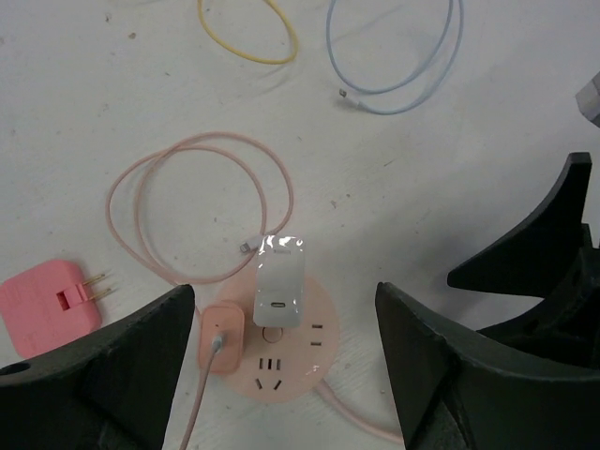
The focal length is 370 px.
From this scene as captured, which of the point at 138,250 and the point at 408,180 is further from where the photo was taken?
the point at 408,180

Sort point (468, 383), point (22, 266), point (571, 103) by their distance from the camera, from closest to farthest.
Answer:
point (468, 383) → point (22, 266) → point (571, 103)

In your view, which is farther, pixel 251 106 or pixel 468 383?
pixel 251 106

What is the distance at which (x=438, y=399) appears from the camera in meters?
0.085

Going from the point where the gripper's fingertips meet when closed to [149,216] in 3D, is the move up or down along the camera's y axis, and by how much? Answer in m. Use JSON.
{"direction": "up", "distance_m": 0.034}

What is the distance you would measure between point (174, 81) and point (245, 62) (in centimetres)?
6.4

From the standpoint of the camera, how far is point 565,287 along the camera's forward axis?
0.153m

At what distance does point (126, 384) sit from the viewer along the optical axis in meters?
0.089

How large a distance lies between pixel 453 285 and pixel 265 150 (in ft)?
0.624

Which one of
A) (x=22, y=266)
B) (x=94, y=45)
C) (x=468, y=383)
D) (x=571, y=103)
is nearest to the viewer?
(x=468, y=383)

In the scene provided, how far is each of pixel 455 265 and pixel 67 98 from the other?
0.364 m

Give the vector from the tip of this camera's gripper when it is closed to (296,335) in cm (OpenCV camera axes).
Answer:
(0.1, 5.5, 12.2)

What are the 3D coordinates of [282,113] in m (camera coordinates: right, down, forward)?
(-0.021, -0.101, 0.325)

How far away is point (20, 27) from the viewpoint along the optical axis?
1.020ft

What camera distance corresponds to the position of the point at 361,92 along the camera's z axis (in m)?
0.336

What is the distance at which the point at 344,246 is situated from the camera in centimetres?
31.3

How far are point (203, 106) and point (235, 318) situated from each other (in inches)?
7.55

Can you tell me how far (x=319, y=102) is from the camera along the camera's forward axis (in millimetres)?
330

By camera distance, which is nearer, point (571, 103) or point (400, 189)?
point (400, 189)

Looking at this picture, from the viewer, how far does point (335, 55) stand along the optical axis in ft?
1.111

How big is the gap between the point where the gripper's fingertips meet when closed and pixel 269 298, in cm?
7.3

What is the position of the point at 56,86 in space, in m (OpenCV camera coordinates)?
(-0.212, -0.120, 0.307)

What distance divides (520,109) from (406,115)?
117 millimetres

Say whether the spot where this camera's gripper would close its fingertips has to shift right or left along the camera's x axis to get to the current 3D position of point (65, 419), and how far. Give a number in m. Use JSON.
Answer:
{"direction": "left", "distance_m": 0.036}

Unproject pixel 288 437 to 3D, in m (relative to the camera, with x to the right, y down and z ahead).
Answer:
(-0.014, 0.165, 0.286)

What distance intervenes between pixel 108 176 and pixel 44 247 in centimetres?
7.4

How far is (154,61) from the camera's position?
31.9 centimetres
